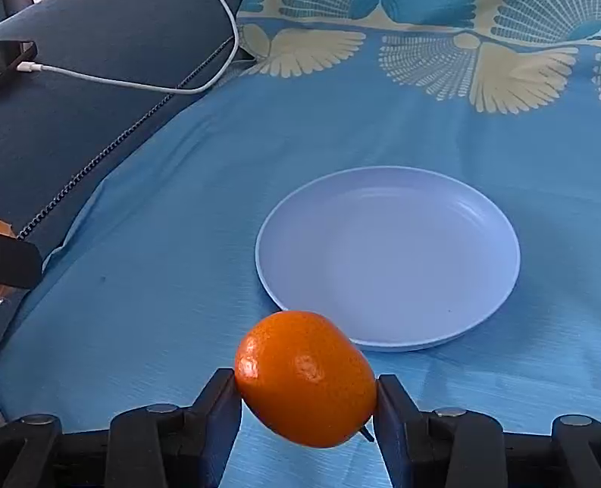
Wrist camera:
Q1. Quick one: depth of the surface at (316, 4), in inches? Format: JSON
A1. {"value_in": 28.1}

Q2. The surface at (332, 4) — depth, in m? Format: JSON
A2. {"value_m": 0.710}

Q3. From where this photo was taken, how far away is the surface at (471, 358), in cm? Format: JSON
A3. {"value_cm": 35.2}

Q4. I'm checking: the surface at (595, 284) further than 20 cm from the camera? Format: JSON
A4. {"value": true}

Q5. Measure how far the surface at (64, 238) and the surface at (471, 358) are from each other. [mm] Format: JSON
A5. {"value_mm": 356}

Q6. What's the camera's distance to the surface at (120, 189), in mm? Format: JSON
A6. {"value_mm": 530}

